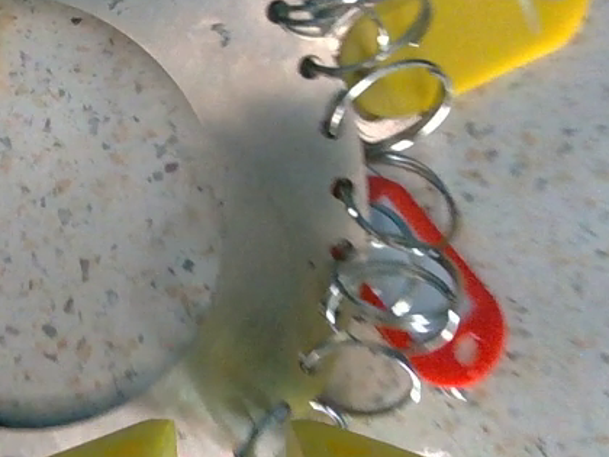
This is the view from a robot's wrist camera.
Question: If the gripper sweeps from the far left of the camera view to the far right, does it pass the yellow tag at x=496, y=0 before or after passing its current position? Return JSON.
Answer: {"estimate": "after"}

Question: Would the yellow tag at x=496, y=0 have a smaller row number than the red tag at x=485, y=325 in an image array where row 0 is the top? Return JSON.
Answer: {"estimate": "yes"}

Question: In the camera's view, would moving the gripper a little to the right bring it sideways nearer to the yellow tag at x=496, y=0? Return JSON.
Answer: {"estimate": "yes"}

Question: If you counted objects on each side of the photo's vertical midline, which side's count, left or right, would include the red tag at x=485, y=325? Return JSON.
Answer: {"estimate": "right"}

